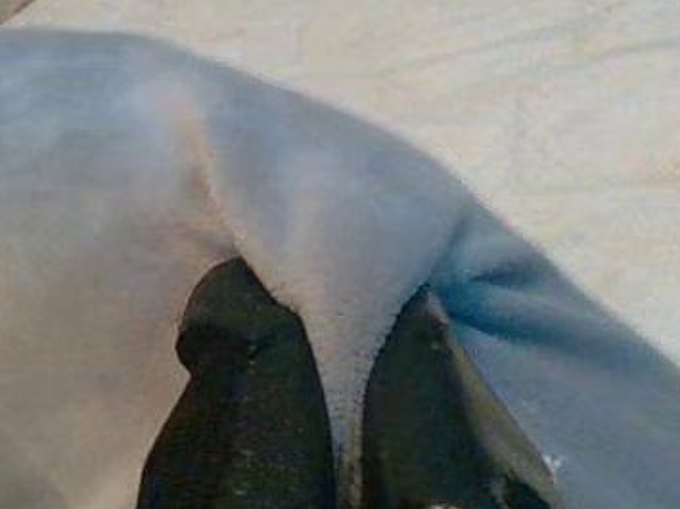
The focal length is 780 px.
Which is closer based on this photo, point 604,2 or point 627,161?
point 627,161

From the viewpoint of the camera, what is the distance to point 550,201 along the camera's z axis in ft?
1.397

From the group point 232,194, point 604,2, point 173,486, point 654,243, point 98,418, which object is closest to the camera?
point 173,486

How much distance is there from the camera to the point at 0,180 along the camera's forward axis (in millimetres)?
124

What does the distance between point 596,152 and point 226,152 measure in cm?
37.6

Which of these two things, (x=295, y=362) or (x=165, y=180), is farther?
(x=165, y=180)

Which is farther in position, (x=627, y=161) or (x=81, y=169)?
(x=627, y=161)

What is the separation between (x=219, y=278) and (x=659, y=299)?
12.55 inches

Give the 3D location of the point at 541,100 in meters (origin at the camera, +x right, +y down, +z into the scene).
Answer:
(0.119, -0.091, 0.479)

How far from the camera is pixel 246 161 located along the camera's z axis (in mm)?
93

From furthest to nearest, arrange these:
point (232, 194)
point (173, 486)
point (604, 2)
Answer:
point (604, 2)
point (232, 194)
point (173, 486)

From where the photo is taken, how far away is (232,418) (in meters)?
0.066

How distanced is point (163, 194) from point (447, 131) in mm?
405

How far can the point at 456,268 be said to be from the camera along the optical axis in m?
0.096

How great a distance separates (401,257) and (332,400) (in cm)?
1.8

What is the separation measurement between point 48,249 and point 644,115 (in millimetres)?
392

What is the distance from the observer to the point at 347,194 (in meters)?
0.086

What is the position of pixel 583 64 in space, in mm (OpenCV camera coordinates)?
(145, -114, 485)

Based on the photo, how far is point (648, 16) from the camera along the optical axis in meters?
0.489

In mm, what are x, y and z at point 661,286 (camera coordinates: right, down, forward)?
(144, 14, 370)

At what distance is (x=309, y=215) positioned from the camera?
0.279 ft

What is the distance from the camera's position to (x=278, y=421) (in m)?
0.066

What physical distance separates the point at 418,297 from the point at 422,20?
21.13 inches
